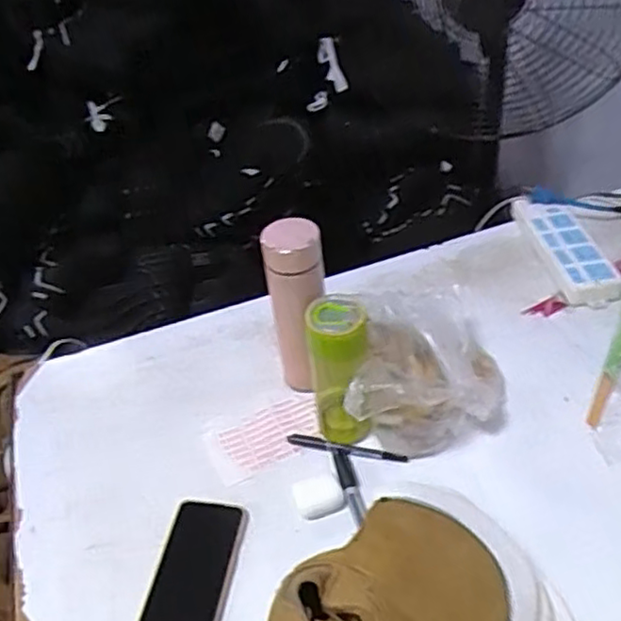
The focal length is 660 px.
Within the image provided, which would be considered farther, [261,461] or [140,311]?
[140,311]

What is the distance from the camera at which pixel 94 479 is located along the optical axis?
80.3 centimetres

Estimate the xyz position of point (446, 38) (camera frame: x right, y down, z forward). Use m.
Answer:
(0.293, -0.589, 1.426)

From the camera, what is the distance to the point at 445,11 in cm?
132.4

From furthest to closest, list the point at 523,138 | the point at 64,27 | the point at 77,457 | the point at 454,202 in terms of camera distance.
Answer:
the point at 454,202 → the point at 64,27 → the point at 523,138 → the point at 77,457

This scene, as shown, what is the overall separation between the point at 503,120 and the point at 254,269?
0.675 m

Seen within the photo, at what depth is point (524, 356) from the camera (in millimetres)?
900

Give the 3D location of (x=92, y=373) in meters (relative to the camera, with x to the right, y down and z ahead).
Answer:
(-0.311, 0.090, 0.940)

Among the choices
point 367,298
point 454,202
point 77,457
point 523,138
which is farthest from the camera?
point 454,202

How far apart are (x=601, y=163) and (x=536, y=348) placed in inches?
26.70

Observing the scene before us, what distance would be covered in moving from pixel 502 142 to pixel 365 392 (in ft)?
3.197

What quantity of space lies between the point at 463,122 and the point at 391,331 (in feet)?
2.605

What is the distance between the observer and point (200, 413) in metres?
0.866

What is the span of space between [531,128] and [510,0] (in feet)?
0.955

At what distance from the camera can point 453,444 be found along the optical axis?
2.578 feet

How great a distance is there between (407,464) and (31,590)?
431mm

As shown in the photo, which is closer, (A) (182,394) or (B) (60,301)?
(A) (182,394)

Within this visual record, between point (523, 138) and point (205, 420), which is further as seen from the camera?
point (523, 138)

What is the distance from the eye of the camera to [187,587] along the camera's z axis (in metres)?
0.671

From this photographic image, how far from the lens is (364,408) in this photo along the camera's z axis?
68.6 cm

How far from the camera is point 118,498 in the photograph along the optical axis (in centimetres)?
77.9

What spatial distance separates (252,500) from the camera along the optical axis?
2.449ft

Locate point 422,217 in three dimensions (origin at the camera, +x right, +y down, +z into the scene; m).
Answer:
(0.319, -0.266, 1.884)
